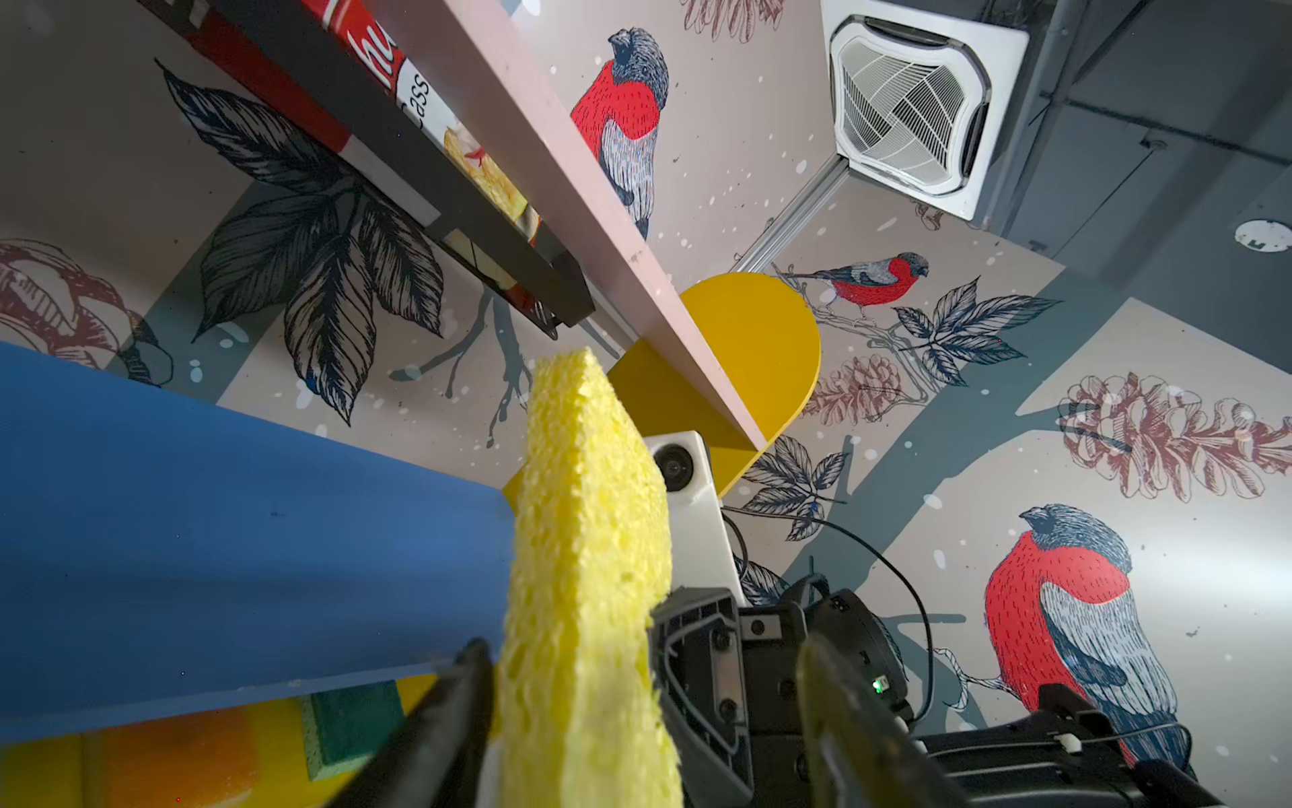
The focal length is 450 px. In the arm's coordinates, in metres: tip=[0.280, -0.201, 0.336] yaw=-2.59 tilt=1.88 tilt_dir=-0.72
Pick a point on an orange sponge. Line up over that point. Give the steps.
Orange sponge: at (175, 763)
Where the gripper would land: (617, 682)
Offset right in the picture: about -0.094 m
Offset up in the picture: about 0.161 m, ignoring height (the point only appears below the landing spot because of the viewpoint)
Picture right, in the arm's axes = (cos(yaw), sin(yaw)) = (cos(-2.59), sin(-2.59)) = (-0.852, -0.524)
Picture up, in the arm's axes = (-sin(yaw), cos(yaw)) = (0.524, -0.852)
Move = offset right * picture right + offset up * picture up = -0.094 * (-0.852, -0.524) + 0.161 * (0.524, -0.852) = (0.164, -0.088) m
Goal = tip + move = (0.280, -0.201) + (0.164, -0.088) = (0.444, -0.289) m
Distance to move = sqrt(0.164^2 + (-0.088)^2) = 0.186 m
Already lined up (within 0.02 m)? 0.186 >= 0.02, so no
